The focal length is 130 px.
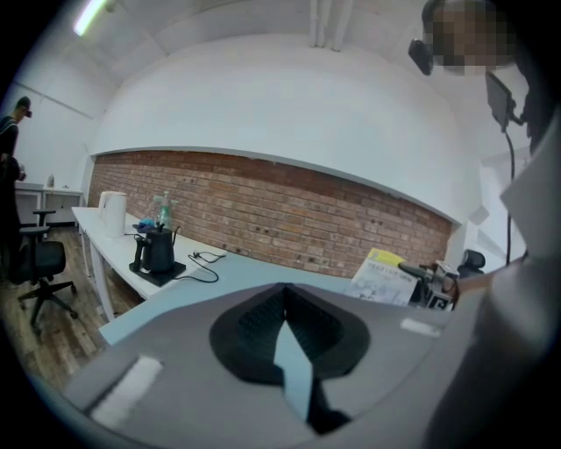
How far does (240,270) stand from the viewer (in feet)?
2.151

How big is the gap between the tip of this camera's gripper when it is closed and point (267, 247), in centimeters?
76.9

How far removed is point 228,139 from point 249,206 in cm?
45.2

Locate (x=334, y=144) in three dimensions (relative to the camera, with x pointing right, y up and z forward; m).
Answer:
(0.308, 0.450, 0.698)

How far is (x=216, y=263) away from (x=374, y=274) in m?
0.718

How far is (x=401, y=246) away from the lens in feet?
2.709

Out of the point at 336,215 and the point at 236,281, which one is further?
the point at 336,215

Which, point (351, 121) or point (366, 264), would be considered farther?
point (351, 121)

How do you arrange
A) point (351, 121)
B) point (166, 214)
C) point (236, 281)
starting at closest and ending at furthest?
point (236, 281) → point (351, 121) → point (166, 214)

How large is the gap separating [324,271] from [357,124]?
3.299 ft

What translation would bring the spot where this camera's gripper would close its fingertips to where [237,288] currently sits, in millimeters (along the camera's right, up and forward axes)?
(-193, -230, 388)

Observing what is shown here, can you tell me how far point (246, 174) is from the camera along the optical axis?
854mm

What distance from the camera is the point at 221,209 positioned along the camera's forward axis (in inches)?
34.12

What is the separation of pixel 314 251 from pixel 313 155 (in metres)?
0.595

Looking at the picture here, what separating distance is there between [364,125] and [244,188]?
2.991 ft

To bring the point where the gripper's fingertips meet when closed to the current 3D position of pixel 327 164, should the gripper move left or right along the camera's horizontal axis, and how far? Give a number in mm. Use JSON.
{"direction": "right", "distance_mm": 247}

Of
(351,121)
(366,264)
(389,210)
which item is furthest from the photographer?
(389,210)

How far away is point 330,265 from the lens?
33.39 inches

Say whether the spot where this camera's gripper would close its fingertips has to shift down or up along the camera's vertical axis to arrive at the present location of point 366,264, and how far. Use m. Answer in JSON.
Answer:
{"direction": "down", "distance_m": 0.100}

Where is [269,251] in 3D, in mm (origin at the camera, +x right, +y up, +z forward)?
(-87, -209, 860)

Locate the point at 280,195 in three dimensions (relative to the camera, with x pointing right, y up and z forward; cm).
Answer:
(-1.1, 16.0, 85.0)

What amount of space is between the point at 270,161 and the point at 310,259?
0.706m

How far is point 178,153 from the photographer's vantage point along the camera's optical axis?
0.867 meters

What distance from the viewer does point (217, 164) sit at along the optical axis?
0.858 metres

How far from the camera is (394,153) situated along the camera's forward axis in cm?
67.8

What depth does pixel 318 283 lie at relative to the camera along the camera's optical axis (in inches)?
27.38
